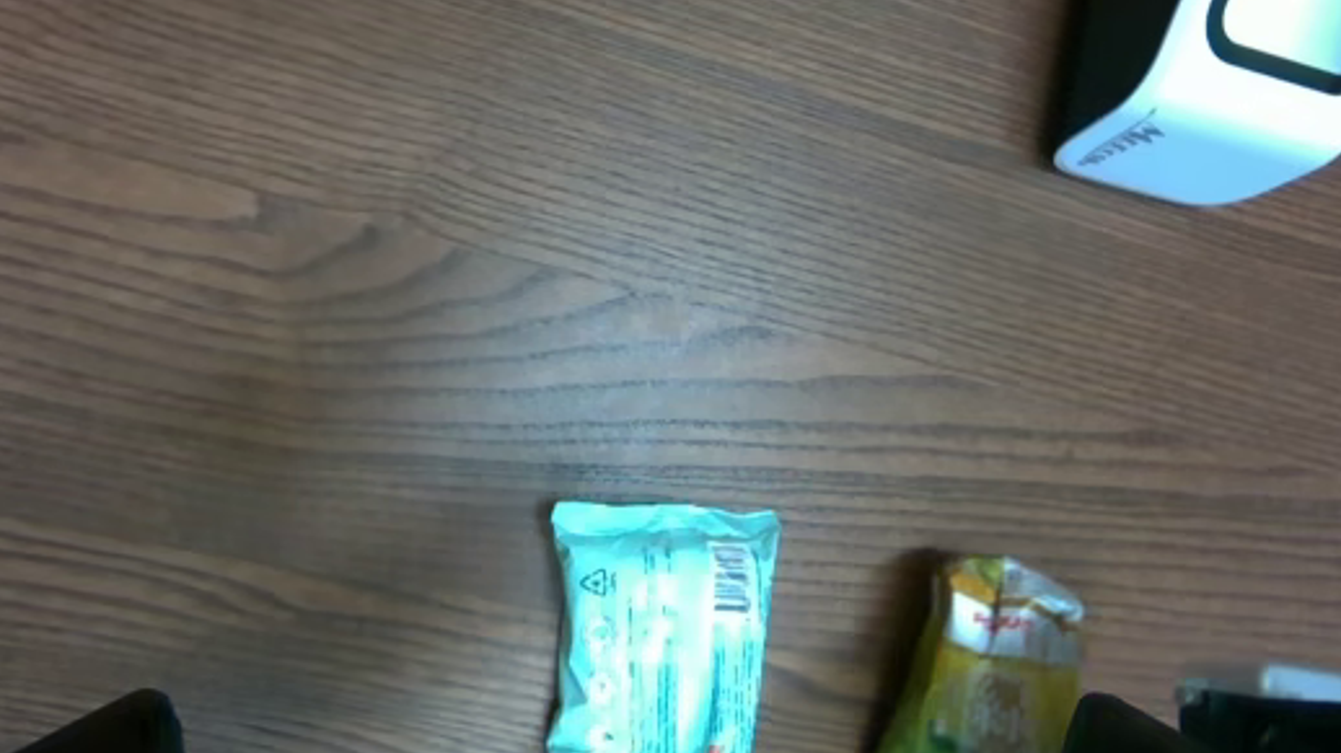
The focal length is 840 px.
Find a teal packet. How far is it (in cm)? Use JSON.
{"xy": [666, 565], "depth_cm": 29.0}
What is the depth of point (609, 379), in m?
0.31
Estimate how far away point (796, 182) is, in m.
0.32
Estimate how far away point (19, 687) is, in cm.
27.4
